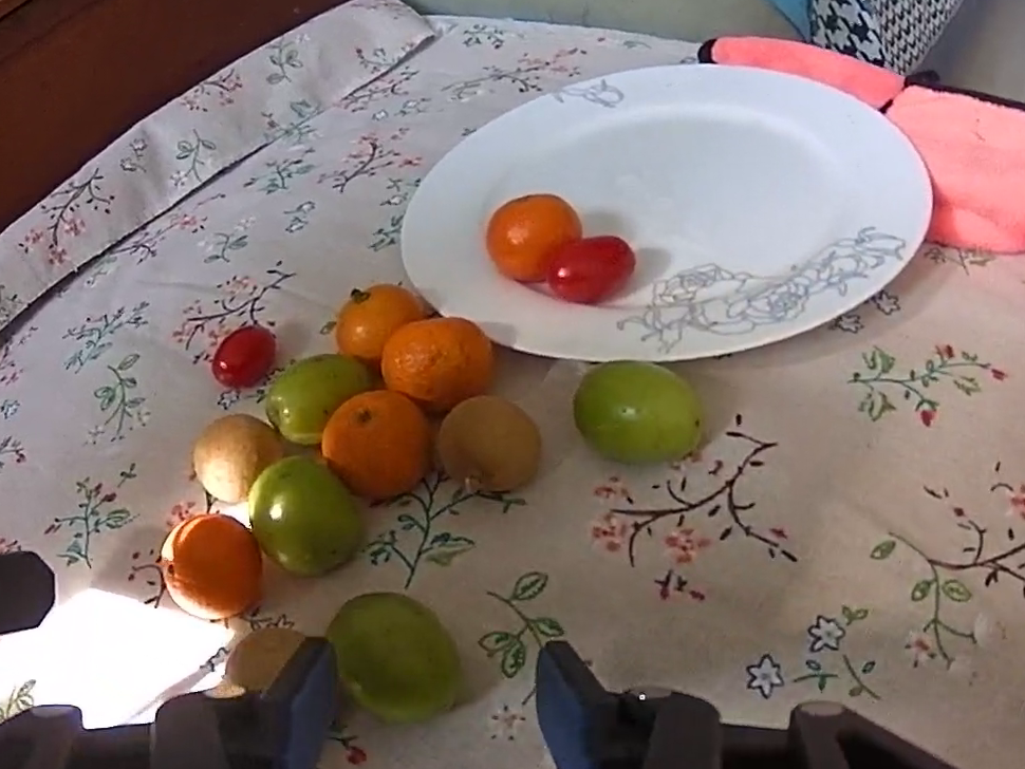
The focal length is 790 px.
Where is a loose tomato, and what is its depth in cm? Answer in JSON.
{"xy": [243, 355], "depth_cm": 28.0}
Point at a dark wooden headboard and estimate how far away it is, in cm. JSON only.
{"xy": [21, 80], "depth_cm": 35.9}
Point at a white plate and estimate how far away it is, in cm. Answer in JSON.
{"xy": [782, 144], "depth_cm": 28.5}
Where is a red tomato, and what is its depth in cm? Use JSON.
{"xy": [589, 267], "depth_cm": 24.6}
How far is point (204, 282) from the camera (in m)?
0.340
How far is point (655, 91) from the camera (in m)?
0.329
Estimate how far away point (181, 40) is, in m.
0.424
